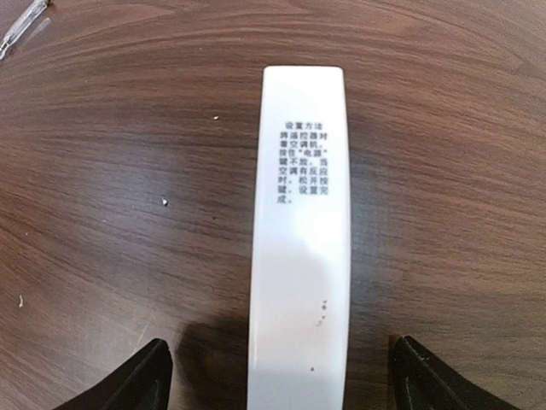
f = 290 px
Q: For this image, determine the depth of the remote control. If it isn't there, say n/a.
A: About 8.0 centimetres
